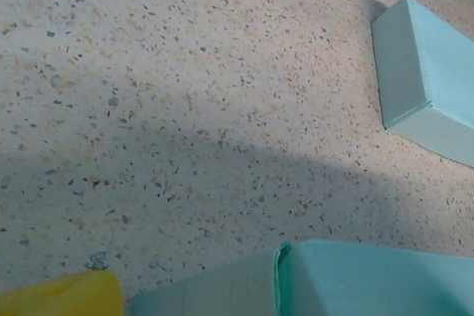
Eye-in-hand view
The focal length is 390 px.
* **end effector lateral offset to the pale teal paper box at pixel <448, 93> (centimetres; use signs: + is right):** 10.8
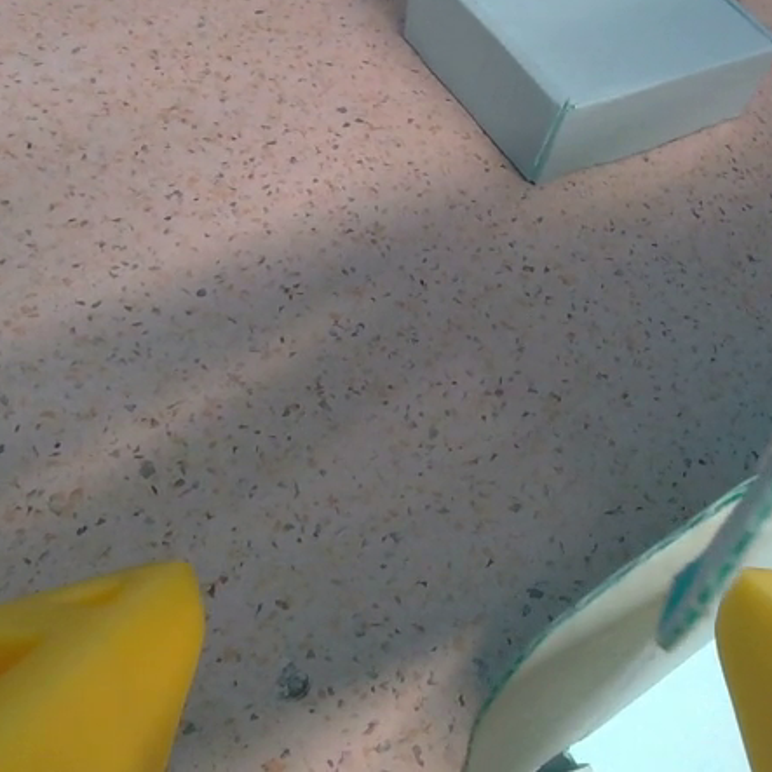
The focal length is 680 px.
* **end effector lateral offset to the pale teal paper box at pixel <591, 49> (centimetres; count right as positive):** 5.4
